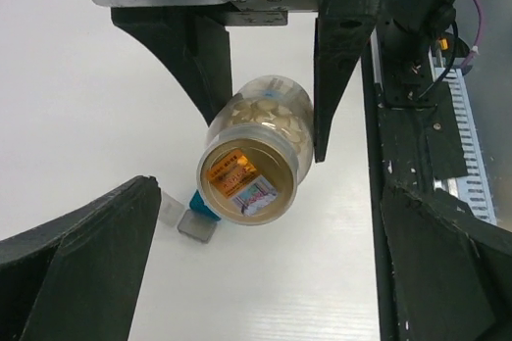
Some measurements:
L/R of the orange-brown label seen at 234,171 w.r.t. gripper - Left.
